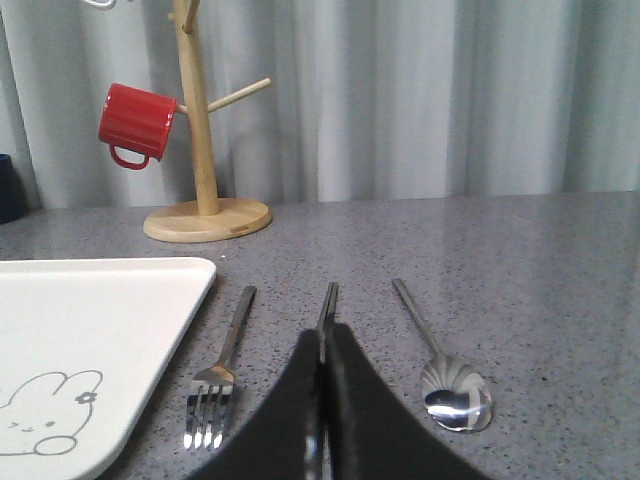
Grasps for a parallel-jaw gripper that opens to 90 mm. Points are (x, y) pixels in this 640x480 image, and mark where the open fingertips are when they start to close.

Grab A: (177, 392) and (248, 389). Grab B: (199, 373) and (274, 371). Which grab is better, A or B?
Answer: A

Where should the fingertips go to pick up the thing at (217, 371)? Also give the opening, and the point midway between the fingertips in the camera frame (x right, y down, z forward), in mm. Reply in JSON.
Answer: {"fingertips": [[172, 401], [252, 391]], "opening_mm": 44, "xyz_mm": [-58, 94, 278]}

